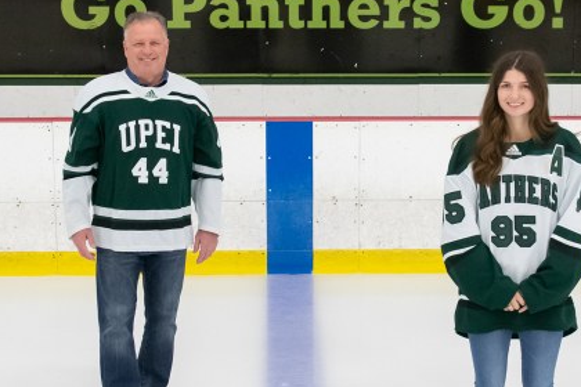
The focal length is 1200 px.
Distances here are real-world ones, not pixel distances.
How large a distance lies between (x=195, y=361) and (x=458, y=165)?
2.27 metres

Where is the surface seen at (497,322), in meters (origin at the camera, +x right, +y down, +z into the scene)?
(0.54, 0.34, 3.14)

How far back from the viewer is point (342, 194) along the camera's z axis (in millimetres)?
6877

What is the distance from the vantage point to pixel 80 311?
19.6ft

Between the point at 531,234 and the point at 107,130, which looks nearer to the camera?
the point at 531,234

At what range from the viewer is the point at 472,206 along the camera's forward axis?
315cm

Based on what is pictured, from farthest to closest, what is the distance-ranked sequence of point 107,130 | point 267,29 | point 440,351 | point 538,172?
1. point 267,29
2. point 440,351
3. point 107,130
4. point 538,172

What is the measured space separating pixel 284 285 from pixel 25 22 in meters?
3.49

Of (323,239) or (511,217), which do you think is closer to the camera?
(511,217)

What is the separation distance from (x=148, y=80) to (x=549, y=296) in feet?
5.09

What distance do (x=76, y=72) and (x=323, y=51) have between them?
1850 mm

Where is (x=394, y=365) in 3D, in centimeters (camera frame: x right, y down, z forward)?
(44, 73, 506)

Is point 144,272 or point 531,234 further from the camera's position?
point 144,272

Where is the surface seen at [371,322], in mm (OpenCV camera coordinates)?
(391, 625, 5771)

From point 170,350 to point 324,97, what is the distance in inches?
197

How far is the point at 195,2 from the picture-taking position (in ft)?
29.3

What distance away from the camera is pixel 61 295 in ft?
20.8

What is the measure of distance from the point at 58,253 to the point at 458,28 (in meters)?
3.76

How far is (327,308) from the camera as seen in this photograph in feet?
19.8

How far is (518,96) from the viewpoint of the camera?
309 centimetres

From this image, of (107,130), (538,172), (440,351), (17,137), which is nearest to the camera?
(538,172)

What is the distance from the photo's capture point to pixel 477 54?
357 inches

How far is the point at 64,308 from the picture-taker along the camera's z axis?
6.04 meters
